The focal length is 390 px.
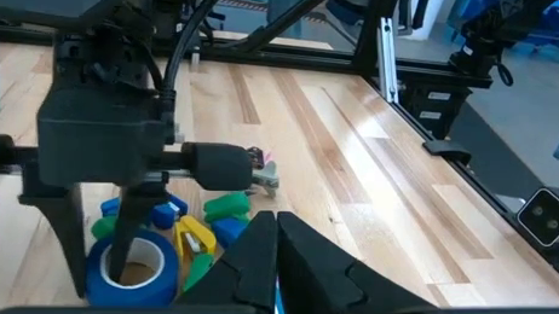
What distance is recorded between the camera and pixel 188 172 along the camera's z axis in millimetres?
251

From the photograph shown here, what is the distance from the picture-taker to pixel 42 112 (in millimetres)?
162

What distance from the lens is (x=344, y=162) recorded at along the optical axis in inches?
18.24

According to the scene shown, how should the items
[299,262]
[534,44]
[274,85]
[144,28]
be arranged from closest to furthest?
[299,262], [144,28], [274,85], [534,44]

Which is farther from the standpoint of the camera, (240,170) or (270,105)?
(270,105)

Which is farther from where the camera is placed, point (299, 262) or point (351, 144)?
point (351, 144)

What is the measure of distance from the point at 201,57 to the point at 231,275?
0.622 meters

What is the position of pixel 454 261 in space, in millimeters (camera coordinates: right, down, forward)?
(152, 92, 358)

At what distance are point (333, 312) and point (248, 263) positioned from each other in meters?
0.018

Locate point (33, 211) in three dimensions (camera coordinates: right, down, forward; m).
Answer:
(-0.199, 0.045, 0.297)

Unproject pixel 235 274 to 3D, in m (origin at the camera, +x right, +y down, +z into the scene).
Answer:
(-0.008, 0.021, 0.068)

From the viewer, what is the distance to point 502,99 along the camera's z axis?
3211 millimetres

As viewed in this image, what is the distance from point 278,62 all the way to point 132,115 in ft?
1.757

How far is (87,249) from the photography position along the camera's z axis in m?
0.281

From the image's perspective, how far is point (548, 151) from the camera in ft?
8.402

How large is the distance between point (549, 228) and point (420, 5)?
266.6 centimetres

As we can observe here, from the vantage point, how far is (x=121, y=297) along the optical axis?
23.2cm

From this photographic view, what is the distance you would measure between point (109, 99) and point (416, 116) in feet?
2.312

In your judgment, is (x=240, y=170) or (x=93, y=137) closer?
(x=93, y=137)

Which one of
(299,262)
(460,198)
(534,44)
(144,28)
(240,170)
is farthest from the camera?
(534,44)

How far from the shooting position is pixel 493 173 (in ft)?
7.213

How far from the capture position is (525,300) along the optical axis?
1.105ft

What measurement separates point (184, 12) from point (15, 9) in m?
0.478
